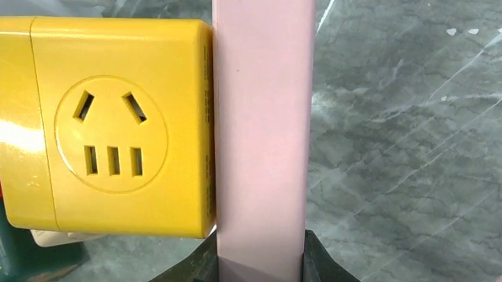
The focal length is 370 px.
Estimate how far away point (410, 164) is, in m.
0.208
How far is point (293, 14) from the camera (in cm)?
9.4
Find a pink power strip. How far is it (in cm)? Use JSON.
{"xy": [263, 19], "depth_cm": 9.4}
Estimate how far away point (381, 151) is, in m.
0.213
